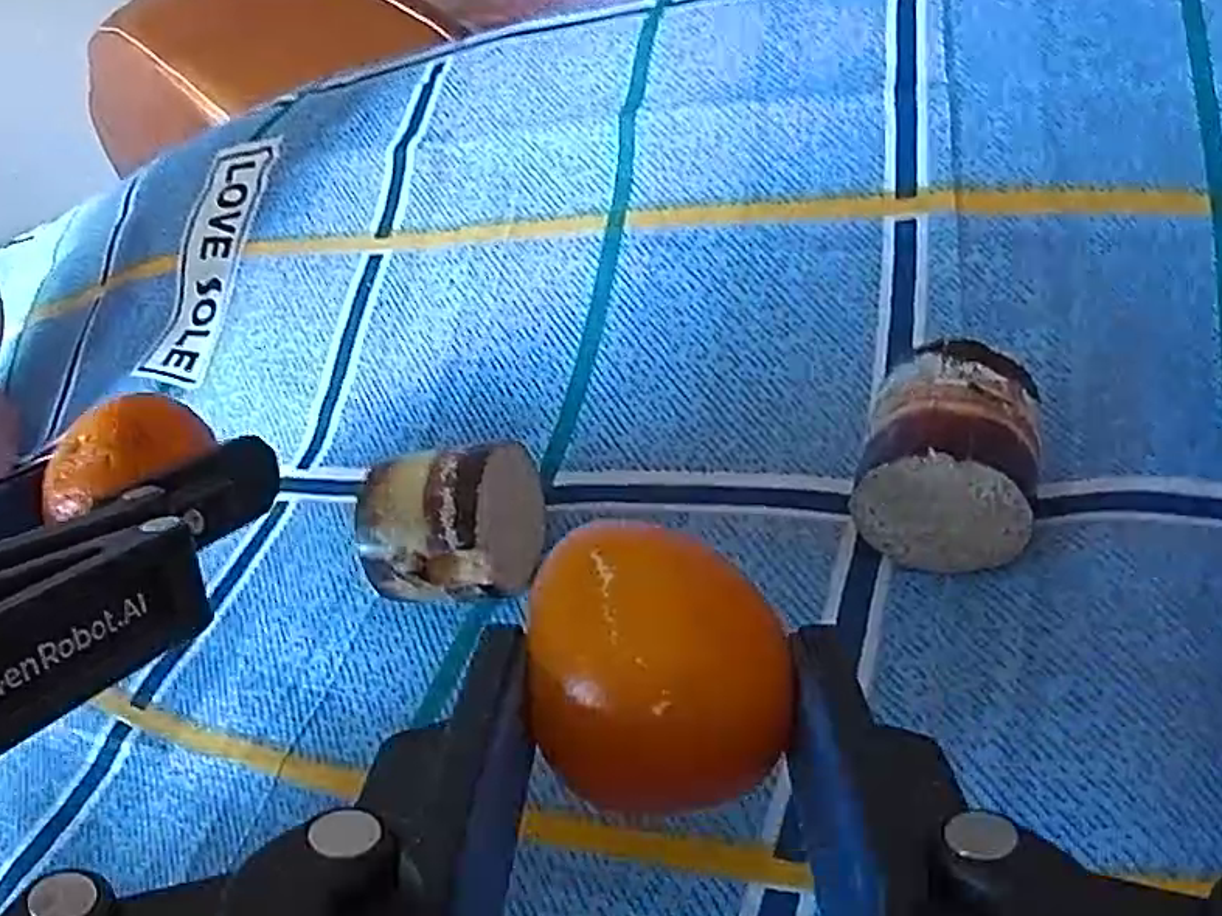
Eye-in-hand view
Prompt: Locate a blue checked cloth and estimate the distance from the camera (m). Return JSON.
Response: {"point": [795, 204], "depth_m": 0.238}

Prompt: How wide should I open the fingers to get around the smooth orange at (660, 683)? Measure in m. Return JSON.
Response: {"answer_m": 0.030}

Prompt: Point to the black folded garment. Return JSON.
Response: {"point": null}

